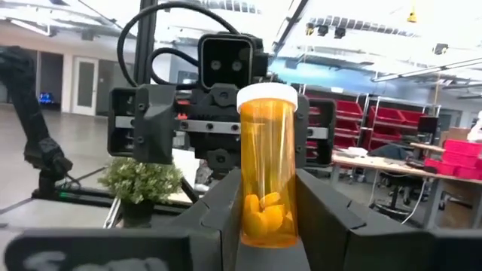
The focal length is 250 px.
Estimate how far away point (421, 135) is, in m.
4.186
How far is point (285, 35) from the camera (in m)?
4.522
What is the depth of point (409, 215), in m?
3.002
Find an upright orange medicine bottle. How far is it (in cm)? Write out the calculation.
Position in the image: (267, 167)
Edge pixels: (268, 83), (268, 248)
Apparent span = 248 - 83 = 165 px
Physical span ~ 6.6 cm
Depth = focal length * physical span / apparent span = 250 * 6.6 / 165 = 10.0 cm
